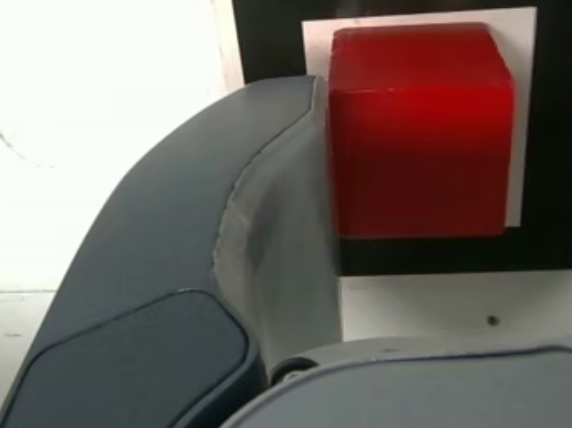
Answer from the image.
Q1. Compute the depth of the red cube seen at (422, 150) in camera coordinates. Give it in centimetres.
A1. About 14.0 cm from the camera.

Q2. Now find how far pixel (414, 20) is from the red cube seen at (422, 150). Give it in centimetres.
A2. The distance is about 4.6 cm.

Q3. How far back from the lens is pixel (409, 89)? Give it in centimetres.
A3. Approximately 13.4 cm.

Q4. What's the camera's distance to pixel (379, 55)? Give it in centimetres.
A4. Pixel (379, 55) sits about 15.1 cm away.

